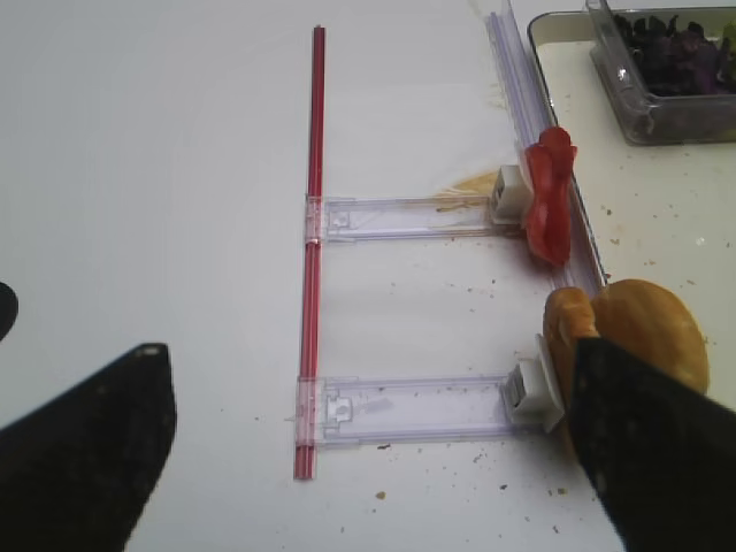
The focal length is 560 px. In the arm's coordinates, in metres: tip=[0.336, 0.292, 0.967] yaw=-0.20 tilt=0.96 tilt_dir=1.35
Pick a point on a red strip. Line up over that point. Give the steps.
Red strip: pixel (313, 253)
Where the gripper would land: (359, 527)
Offset right in the image ≈ -0.031 m
Offset up in the image ≈ 0.171 m
Image right, in the arm's axes = (cos(yaw), sin(yaw)) = (cos(-0.20), sin(-0.20)) = (0.980, -0.199)
Image up, in the arm's axes = (-sin(yaw), cos(yaw)) = (0.199, 0.980)
Move = offset right × image right + offset up × image up = -0.031 × (0.980, -0.199) + 0.171 × (0.199, 0.980) = (0.004, 0.174) m
New position = tip + move = (0.336, 0.292) + (0.004, 0.174) = (0.340, 0.466) m
Length of the move = √(0.004² + 0.174²) = 0.174 m
Already lined up (within 0.02 m)? 0.174 ≥ 0.02, so no
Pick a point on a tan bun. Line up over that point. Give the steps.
Tan bun: pixel (642, 316)
Where the gripper would land: (359, 527)
Offset right in the image ≈ 0.133 m
Offset up in the image ≈ 0.077 m
Image right, in the arm's axes = (cos(yaw), sin(yaw)) = (cos(-0.20), sin(-0.20)) = (0.980, -0.199)
Image up, in the arm's axes = (-sin(yaw), cos(yaw)) = (0.199, 0.980)
Move = offset right × image right + offset up × image up = 0.133 × (0.980, -0.199) + 0.077 × (0.199, 0.980) = (0.146, 0.049) m
New position = tip + move = (0.336, 0.292) + (0.146, 0.049) = (0.482, 0.341) m
Length of the move = √(0.146² + 0.049²) = 0.154 m
Already lined up (within 0.02 m)? 0.154 ≥ 0.02, so no
